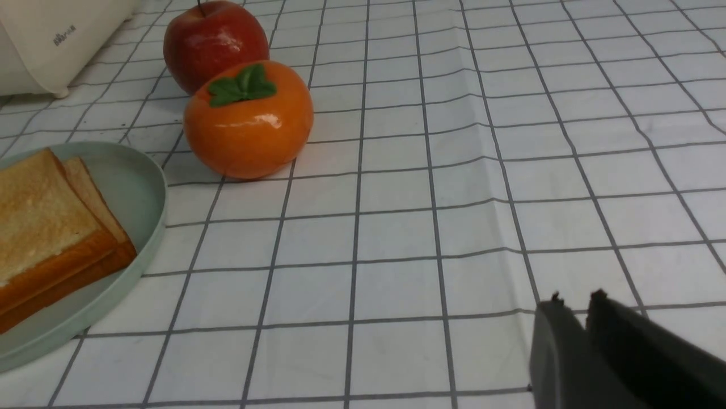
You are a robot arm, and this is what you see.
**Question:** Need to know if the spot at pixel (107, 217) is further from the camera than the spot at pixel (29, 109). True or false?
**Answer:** False

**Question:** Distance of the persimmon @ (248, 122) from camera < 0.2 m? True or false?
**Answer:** False

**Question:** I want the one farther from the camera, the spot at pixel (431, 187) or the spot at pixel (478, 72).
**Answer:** spot at pixel (478, 72)

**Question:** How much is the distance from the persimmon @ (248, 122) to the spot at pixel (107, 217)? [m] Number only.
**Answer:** 0.096

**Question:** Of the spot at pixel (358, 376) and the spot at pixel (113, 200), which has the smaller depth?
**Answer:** spot at pixel (358, 376)

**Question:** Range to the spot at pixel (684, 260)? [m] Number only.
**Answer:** 0.267

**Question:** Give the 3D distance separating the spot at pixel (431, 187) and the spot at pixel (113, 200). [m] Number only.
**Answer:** 0.210

